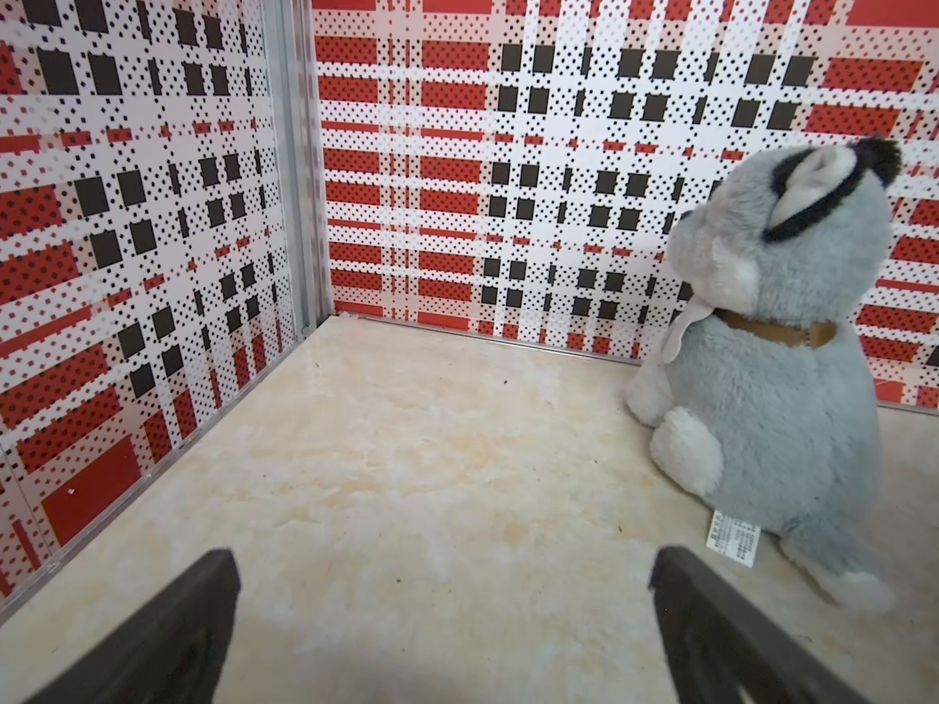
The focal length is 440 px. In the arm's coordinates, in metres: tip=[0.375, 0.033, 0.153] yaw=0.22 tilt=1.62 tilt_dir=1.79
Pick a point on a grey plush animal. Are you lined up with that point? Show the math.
Grey plush animal: at (771, 377)
Going straight down, the gripper lands: below the picture
Gap right in the picture ≈ 0.207 m
Gap up in the picture ≈ 0.169 m
Picture right, in the arm's axes = (cos(yaw), sin(yaw)) = (cos(0.22), sin(0.22)) = (0.976, 0.218)
Picture up, in the arm's axes = (-sin(yaw), cos(yaw)) = (-0.218, 0.976)
Move = gap right × picture right + gap up × picture up = 0.207 × (0.976, 0.218) + 0.169 × (-0.218, 0.976) = (0.165, 0.210) m
Target = tip + move = (0.375, 0.033) + (0.165, 0.210) = (0.540, 0.243) m
Distance to move = √(0.165² + 0.210²) = 0.267 m
Lined up (within 0.02 m)? 0.267 ≥ 0.02, so no
